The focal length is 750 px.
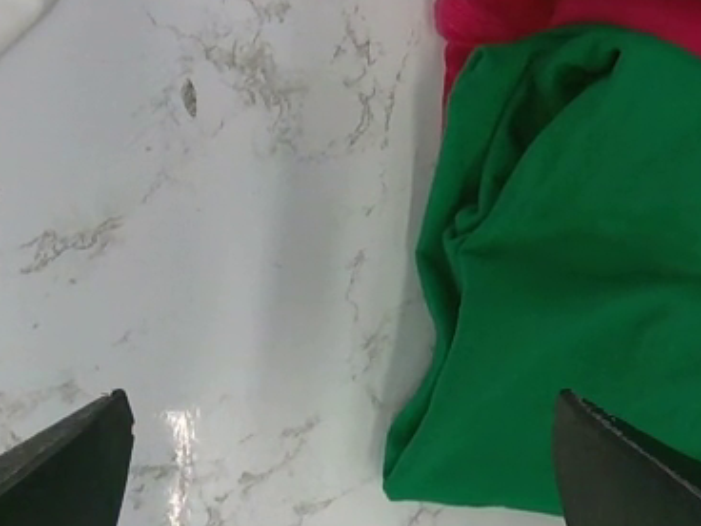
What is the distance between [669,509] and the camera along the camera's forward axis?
9.4 cm

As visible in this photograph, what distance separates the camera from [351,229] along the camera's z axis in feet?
1.008

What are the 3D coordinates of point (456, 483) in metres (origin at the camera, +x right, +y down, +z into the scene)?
(0.042, 0.088, 0.292)

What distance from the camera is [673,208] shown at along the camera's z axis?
0.292 m

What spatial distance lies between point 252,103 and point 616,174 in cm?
14.0

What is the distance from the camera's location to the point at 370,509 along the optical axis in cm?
31.0

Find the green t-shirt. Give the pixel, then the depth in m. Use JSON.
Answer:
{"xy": [677, 273], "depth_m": 0.301}

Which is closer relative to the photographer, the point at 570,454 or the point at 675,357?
the point at 570,454

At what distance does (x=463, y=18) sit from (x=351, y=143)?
0.214 ft

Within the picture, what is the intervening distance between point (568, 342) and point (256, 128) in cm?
14.5

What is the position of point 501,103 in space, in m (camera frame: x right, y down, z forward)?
(0.057, -0.059, 0.283)

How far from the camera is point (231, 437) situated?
29.3 centimetres

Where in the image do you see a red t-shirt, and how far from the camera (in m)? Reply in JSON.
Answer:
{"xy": [696, 35], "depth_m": 0.300}

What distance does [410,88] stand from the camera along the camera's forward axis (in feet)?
1.030

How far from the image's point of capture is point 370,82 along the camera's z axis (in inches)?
12.17

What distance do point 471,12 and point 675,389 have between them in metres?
0.171

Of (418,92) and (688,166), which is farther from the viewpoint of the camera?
(418,92)

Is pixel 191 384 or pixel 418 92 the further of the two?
pixel 418 92

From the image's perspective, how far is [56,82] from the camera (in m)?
0.274
